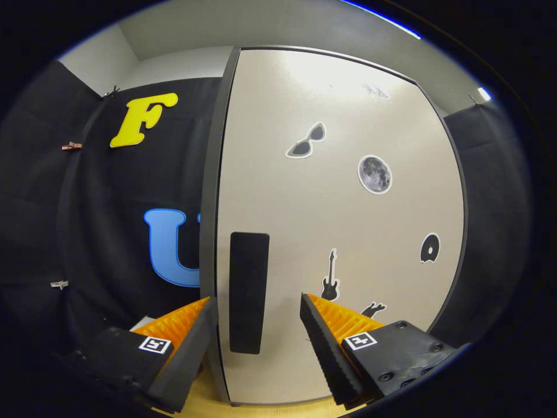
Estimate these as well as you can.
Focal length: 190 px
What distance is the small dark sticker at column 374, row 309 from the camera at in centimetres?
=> 17.3cm
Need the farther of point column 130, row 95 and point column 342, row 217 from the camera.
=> Point column 130, row 95
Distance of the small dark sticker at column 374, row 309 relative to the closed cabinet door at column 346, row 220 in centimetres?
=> 12.9cm
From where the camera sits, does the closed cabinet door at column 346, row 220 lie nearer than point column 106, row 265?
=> Yes
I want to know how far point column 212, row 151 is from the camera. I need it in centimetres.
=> 17.6cm
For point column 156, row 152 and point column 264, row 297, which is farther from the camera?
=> Point column 156, row 152
